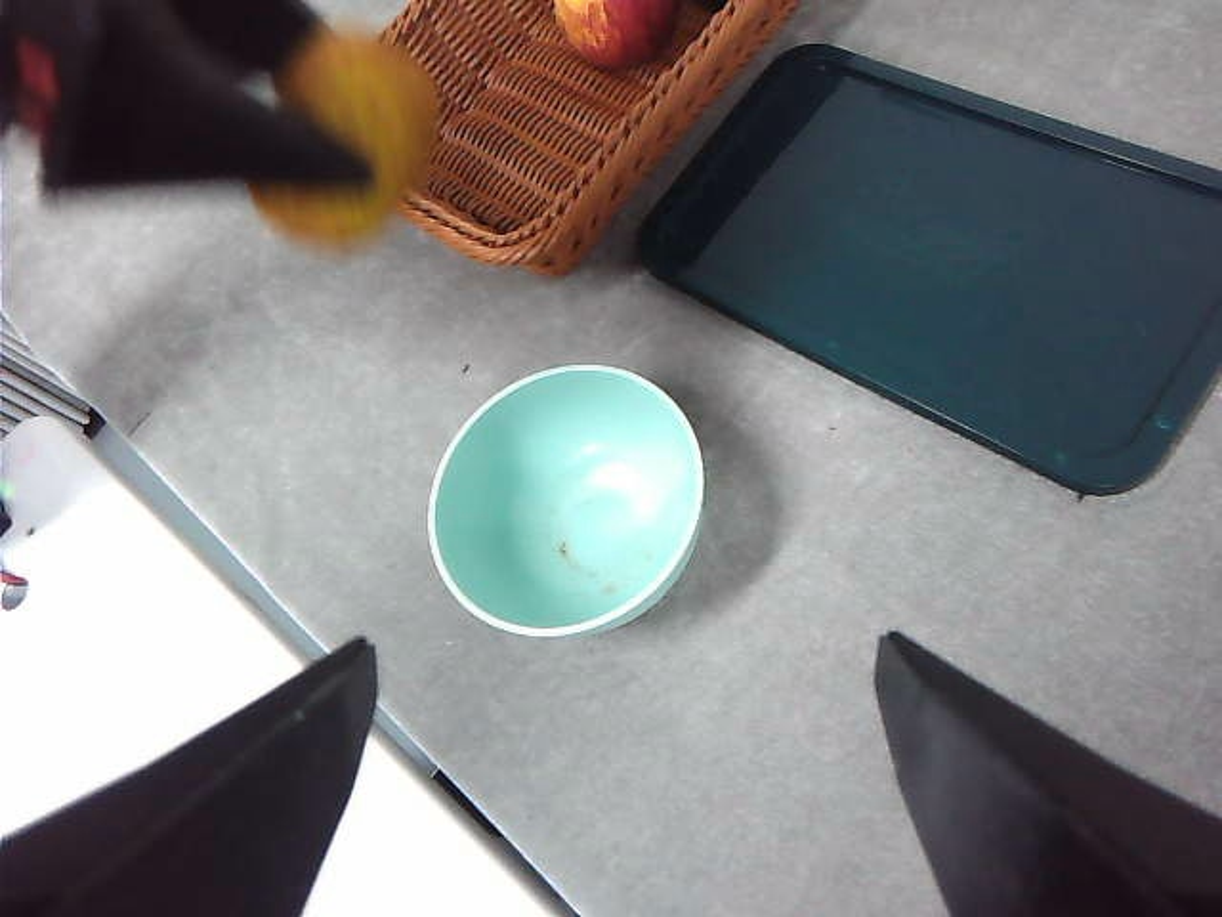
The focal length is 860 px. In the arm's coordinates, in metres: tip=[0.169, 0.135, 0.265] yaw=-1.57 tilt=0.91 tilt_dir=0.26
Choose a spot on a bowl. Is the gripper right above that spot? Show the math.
Bowl: at (566, 499)
Where the gripper would land: (823, 825)
Error right in the image ≈ -0.104 m
Error up in the image ≈ 0.143 m
Image right, in the arm's axes = (cos(yaw), sin(yaw)) = (cos(-1.57), sin(-1.57)) = (0.001, -1.000)
Image up, in the arm's axes = (-sin(yaw), cos(yaw)) = (1.000, 0.001)
Move = error right × image right + error up × image up = -0.104 × (0.001, -1.000) + 0.143 × (1.000, 0.001) = (0.143, 0.104) m
Goal = tip + move = (0.169, 0.135) + (0.143, 0.104) = (0.312, 0.239) m
Distance to move = √(0.143² + 0.104²) = 0.177 m
Lined up (within 0.02 m)? 0.177 ≥ 0.02, so no
